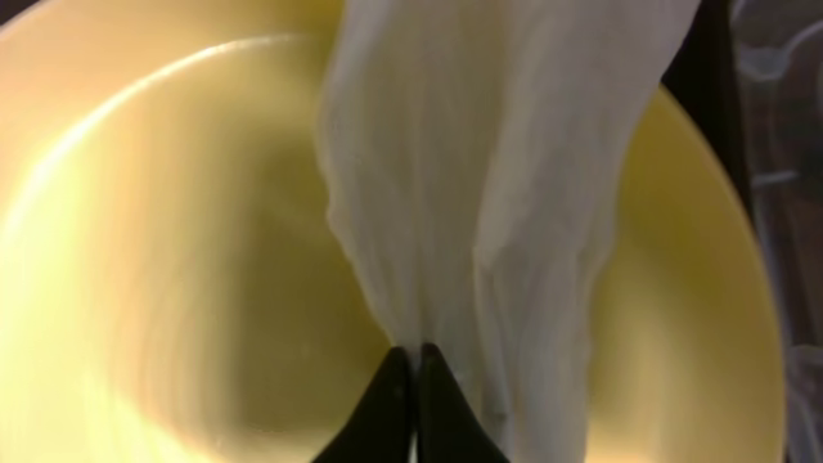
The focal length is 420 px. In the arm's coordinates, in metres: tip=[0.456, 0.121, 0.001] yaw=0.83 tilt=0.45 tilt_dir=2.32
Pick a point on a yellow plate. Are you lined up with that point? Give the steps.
Yellow plate: pixel (193, 342)
Spot straight below the gripper: (406, 377)
Error right in the image ≈ -0.049 m
Error up in the image ≈ 0.008 m
Image right, in the arm's axes = (cos(yaw), sin(yaw)) = (cos(0.83), sin(0.83)) = (0.675, 0.738)
Image up, in the arm's axes = (-sin(yaw), cos(yaw)) = (-0.738, 0.675)
Move = error right · image right + error up · image up = -0.049 · (0.675, 0.738) + 0.008 · (-0.738, 0.675) = (-0.039, -0.031) m
Goal = tip + move = (0.456, 0.121) + (-0.039, -0.031) = (0.417, 0.090) m
Distance to move = √((-0.039)² + (-0.031)²) = 0.050 m
Lined up (within 0.02 m)? 0.050 ≥ 0.02, so no
